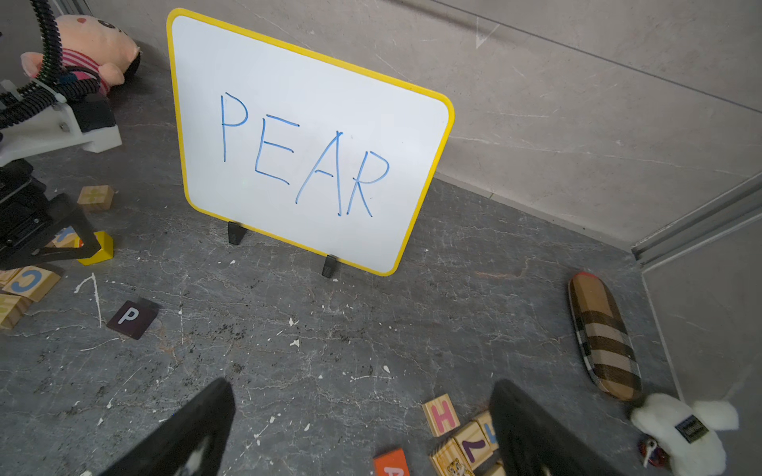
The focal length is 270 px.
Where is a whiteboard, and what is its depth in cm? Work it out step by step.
Position in the image: (313, 141)
Edge pixels: (175, 104), (426, 190)
Apparent size = √((426 - 175)² + (190 - 104)²) = 265 px
Physical size ≈ 29.7 cm
Distance = focal length · physical size / apparent size = 270 · 29.7 / 265 = 30.3 cm
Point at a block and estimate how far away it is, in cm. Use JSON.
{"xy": [437, 409], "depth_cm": 29.2}
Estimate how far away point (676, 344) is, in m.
0.451
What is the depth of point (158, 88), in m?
0.512
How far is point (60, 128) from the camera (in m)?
0.231
